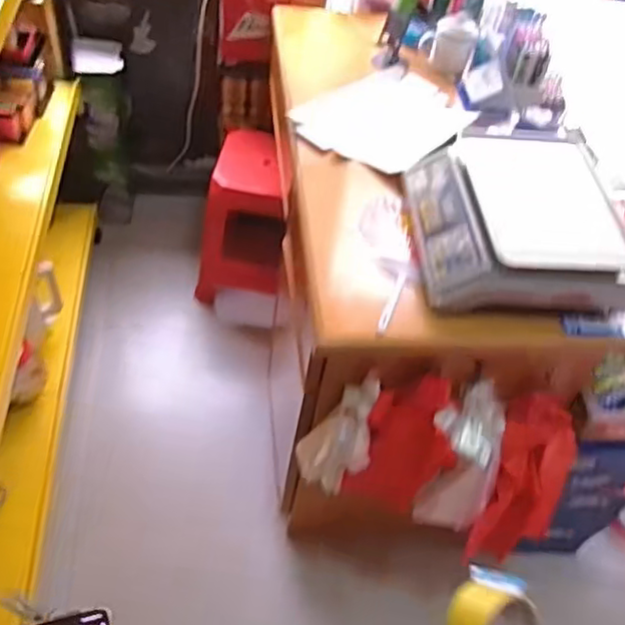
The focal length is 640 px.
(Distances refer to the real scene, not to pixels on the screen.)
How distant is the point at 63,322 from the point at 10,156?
0.483 metres

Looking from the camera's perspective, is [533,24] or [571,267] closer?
[571,267]

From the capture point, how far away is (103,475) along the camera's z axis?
1.803 metres

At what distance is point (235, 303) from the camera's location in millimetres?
2056

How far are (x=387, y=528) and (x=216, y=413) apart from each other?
72.0 centimetres

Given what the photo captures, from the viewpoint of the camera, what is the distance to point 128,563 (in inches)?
63.79

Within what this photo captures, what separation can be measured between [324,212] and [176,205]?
1.571 metres

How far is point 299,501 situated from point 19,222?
91.1 centimetres

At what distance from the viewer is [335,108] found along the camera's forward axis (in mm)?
1338

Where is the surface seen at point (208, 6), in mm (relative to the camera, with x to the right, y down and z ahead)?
(-294, -868, 1777)

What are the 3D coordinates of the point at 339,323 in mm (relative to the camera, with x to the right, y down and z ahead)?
(40, 16, 976)

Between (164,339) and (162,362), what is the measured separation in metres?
0.075

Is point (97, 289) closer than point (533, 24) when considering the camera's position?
No

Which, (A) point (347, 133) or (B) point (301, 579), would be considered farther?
(B) point (301, 579)

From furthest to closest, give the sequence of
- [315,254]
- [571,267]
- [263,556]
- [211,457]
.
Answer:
[211,457], [263,556], [315,254], [571,267]

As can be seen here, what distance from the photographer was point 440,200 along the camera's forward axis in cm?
111.0

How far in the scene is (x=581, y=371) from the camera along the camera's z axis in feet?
3.854

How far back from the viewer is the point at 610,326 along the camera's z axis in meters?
1.061

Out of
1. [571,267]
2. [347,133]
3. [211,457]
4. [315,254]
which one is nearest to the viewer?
[571,267]

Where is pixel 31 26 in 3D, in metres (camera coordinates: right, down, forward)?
(-0.676, -0.688, 1.500)

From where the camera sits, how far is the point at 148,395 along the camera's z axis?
2.004m

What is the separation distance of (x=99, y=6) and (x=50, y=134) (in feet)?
2.868

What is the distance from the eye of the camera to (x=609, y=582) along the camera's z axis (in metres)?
1.631
